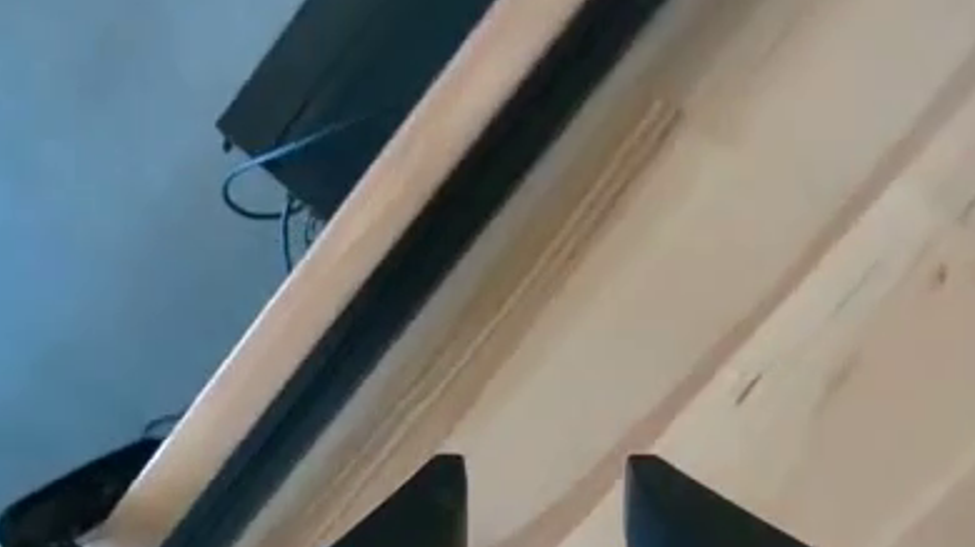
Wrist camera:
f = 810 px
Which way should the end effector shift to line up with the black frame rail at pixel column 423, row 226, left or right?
Left.
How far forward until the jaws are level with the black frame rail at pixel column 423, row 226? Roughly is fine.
Roughly 18cm.
